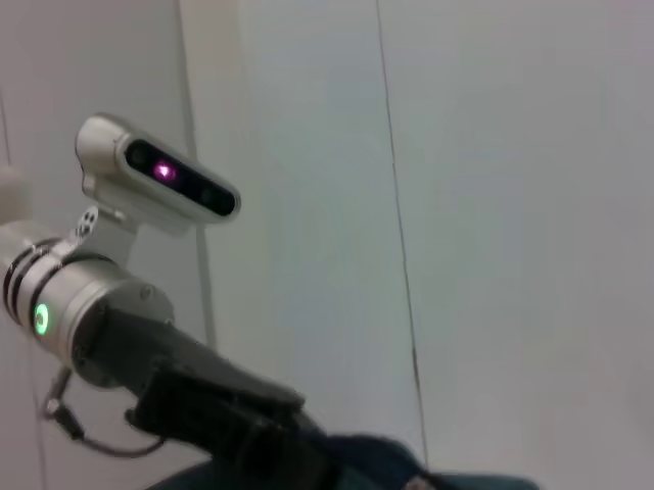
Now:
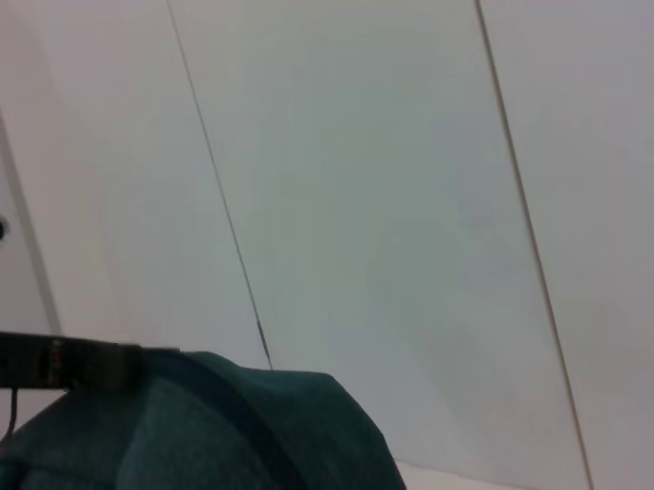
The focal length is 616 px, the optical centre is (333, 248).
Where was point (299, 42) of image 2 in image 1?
[523, 52]
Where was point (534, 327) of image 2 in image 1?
out of view
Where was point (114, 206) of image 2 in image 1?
[286, 198]
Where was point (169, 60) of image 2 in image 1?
[368, 59]
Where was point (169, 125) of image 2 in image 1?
[356, 125]
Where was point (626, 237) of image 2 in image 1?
out of view
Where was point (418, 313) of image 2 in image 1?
[620, 379]
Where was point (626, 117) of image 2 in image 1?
out of view
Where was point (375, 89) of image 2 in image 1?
[611, 114]
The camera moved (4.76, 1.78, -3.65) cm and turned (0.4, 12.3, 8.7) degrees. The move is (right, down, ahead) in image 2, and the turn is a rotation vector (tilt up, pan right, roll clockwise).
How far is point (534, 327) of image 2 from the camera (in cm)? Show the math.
Same point in image 1: out of view, so can't triangulate
Estimated depth ≈ 45.4 cm
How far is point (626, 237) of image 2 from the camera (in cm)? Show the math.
Same point in image 1: out of view, so can't triangulate
Estimated depth ≈ 39.3 cm
